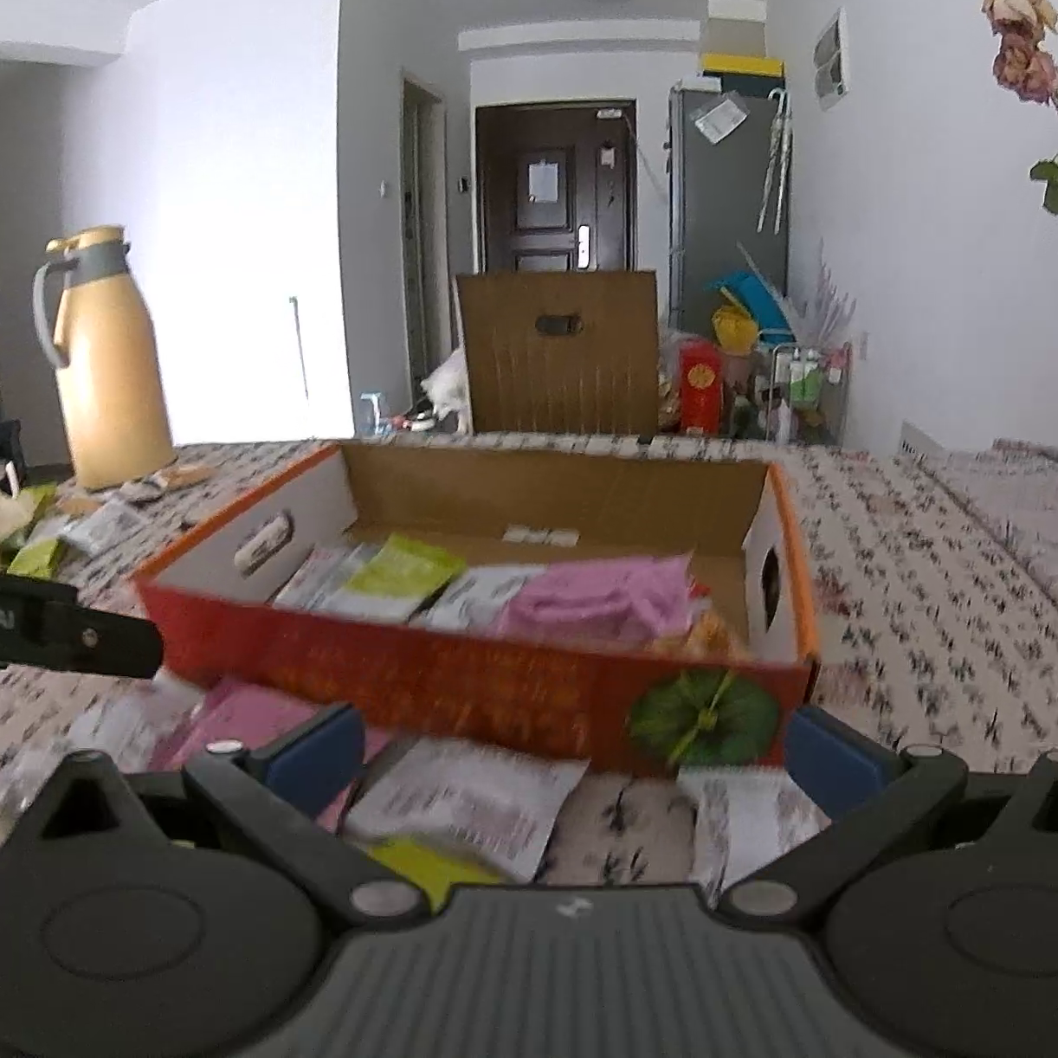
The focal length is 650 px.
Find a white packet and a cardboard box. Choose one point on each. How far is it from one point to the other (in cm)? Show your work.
White packet: pixel (490, 802), depth ≈ 23.3 cm
Cardboard box: pixel (558, 348), depth ≈ 119.4 cm
Gap across the image ≈ 49.6 cm
Depth gap = 119.4 - 23.3 = 96.1 cm
Straight-line distance = √(gap across the image² + depth gap²) = √(49.6² + 96.1²) = 108.1 cm
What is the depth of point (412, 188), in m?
3.340
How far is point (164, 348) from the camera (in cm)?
265.8
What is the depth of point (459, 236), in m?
4.092
